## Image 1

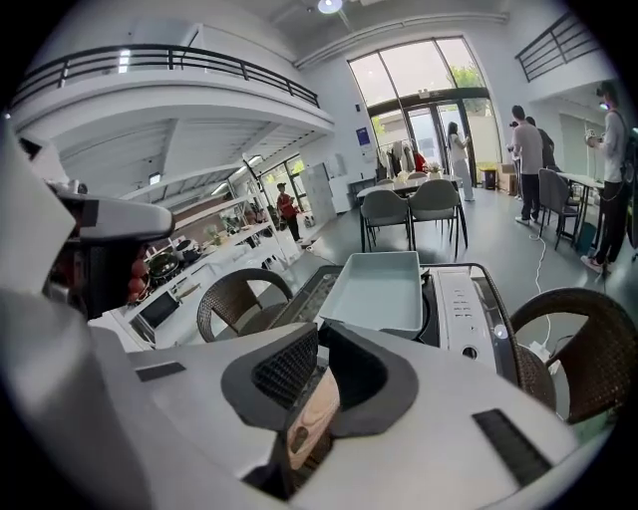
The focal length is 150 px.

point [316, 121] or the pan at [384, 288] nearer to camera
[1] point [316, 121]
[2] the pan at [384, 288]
2
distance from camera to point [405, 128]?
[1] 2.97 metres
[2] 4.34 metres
1
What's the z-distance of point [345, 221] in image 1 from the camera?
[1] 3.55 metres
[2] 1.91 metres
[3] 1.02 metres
1
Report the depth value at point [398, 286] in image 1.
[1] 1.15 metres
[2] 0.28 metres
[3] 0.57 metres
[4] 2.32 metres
2
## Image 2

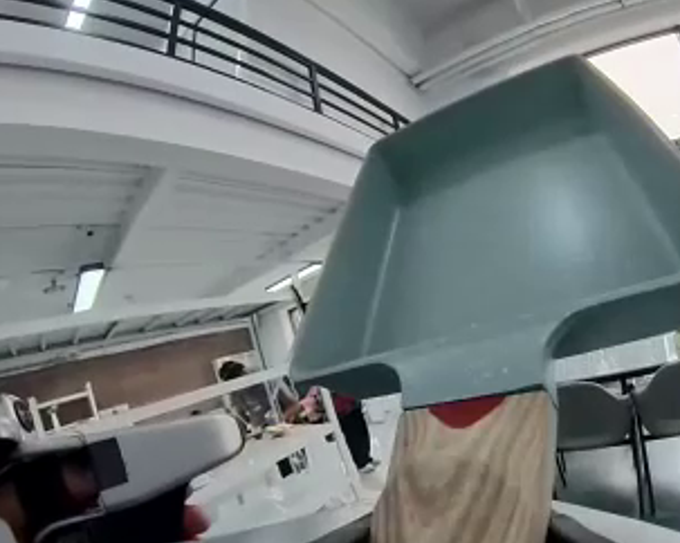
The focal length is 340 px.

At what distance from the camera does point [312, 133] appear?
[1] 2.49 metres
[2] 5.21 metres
1
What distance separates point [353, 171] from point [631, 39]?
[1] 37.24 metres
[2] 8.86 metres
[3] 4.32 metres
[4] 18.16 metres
3
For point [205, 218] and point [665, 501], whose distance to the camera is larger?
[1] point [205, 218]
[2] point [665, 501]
1
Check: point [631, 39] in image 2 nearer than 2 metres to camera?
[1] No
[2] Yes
1
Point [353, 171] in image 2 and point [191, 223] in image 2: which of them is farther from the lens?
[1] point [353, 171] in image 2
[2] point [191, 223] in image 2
2
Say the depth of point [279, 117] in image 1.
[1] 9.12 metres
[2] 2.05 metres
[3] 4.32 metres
2
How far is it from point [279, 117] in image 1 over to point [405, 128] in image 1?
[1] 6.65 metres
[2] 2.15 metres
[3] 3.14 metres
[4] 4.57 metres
3
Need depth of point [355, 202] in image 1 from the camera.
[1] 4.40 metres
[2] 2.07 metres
1
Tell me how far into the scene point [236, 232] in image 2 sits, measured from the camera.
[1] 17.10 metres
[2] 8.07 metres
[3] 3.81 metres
3
